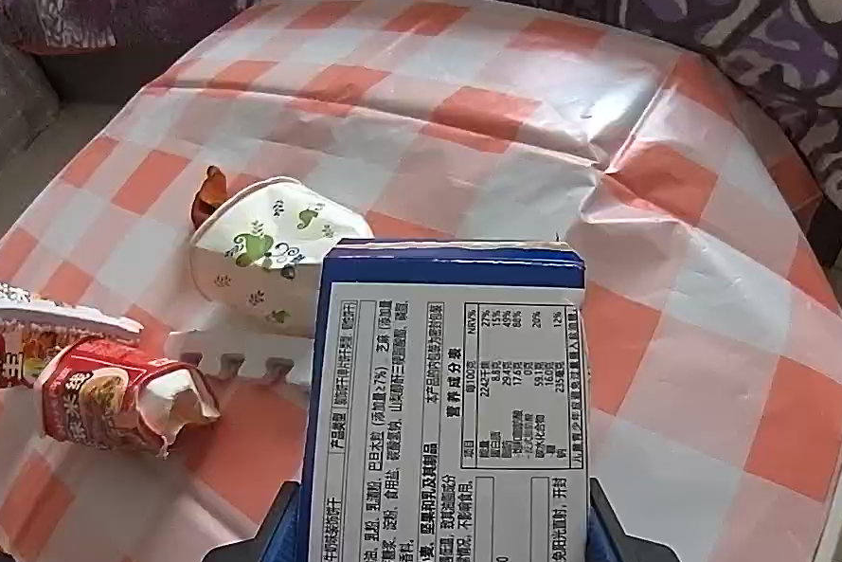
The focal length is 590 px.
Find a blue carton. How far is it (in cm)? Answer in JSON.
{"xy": [444, 473], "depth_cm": 10.6}
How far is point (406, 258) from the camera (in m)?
0.121
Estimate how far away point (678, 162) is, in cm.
29.2
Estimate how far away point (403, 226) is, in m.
0.301
